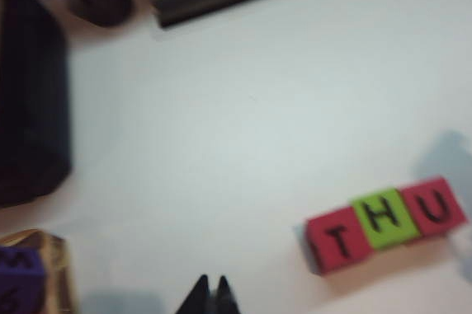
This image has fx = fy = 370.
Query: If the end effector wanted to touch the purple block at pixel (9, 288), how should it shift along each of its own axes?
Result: 0.214 m to the left / 0.208 m down / 0.170 m forward
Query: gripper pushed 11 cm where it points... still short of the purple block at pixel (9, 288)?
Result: yes
